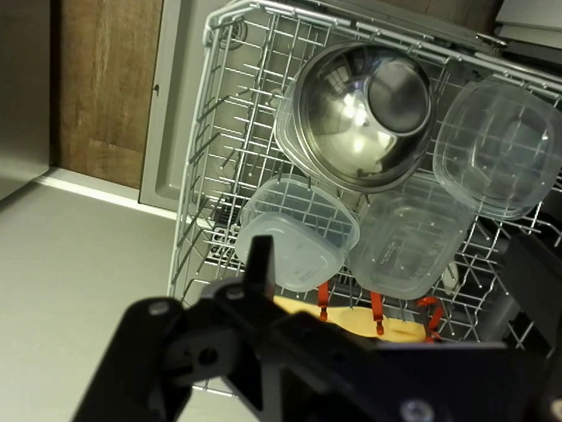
Verify: the shiny round steel bowl seen at (x=355, y=126) has smaller depth from the camera than pixel (x=174, y=365). No.
How far from the camera would you say pixel (x=306, y=91) is in mm? Roughly is fine. 508
Which is closer to the camera if you compare pixel (x=195, y=320) and pixel (x=505, y=379)? pixel (x=505, y=379)
Along the viewing direction, how far away is pixel (x=168, y=354) in mm? Roughly is fine. 100
Is pixel (x=510, y=19) or pixel (x=262, y=71) the nearer one? pixel (x=262, y=71)
Tell me how far it is between the shiny round steel bowl seen at (x=355, y=126) and pixel (x=306, y=91). Measure in mm. Roughly is fine. 74
